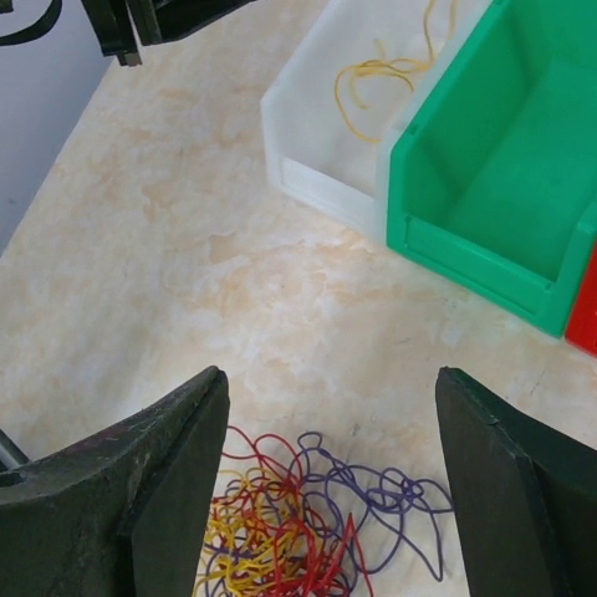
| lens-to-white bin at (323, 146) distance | 41.4 cm |
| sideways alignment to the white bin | 1.4 cm to the left |
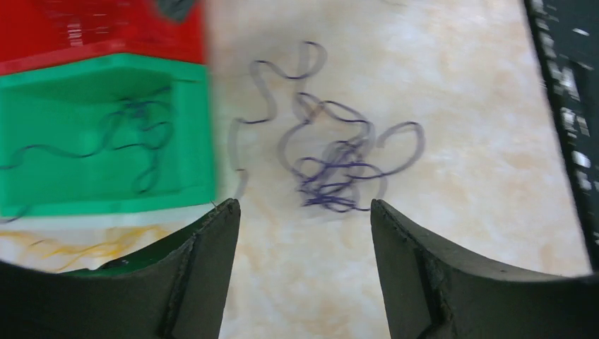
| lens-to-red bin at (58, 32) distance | 30.8 cm |
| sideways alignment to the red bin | 25.1 cm to the left |
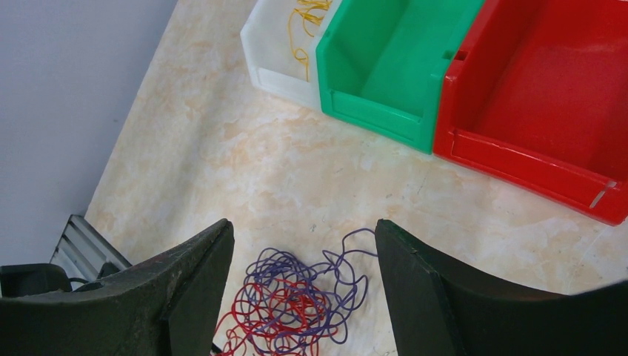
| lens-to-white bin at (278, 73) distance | 35.3 cm |
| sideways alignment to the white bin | 3.5 cm to the left |
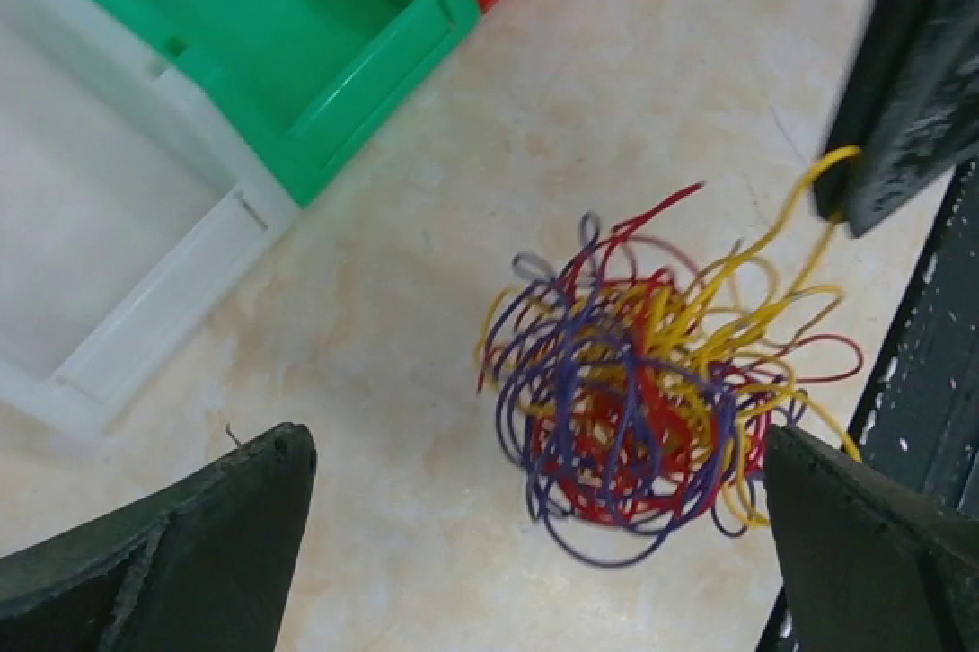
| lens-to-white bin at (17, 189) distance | 31.7 cm |
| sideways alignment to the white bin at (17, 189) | 21.4 cm to the left |
